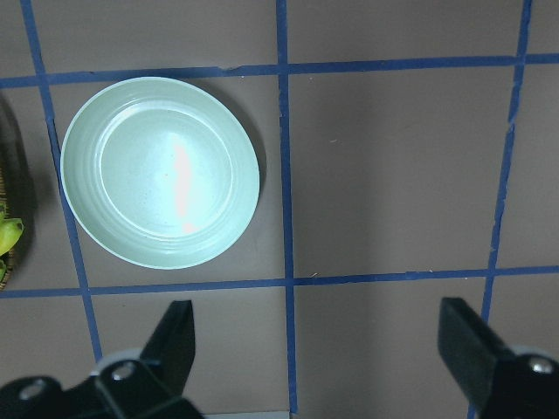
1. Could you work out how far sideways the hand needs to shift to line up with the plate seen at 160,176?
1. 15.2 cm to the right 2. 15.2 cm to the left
2
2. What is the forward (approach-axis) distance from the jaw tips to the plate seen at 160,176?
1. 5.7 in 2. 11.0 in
2
